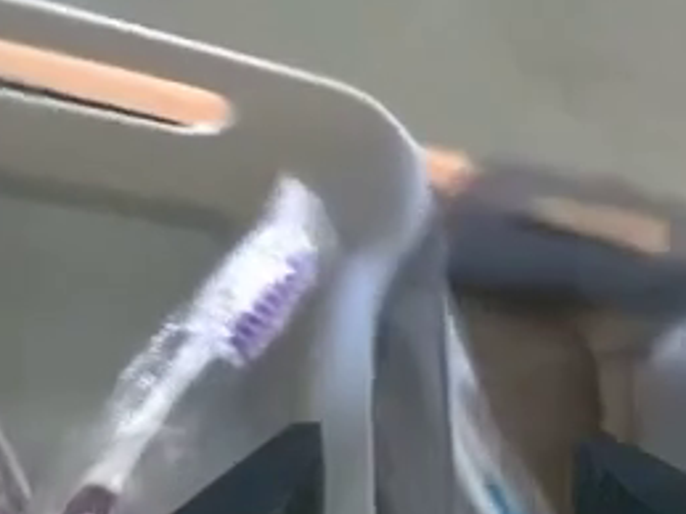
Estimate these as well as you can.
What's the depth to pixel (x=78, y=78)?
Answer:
16.7 cm
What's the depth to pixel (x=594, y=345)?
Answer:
30.4 cm
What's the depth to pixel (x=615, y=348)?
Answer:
30.6 cm
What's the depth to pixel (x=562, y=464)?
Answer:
28.1 cm
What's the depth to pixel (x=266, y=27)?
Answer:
128.4 cm
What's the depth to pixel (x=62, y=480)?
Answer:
20.2 cm
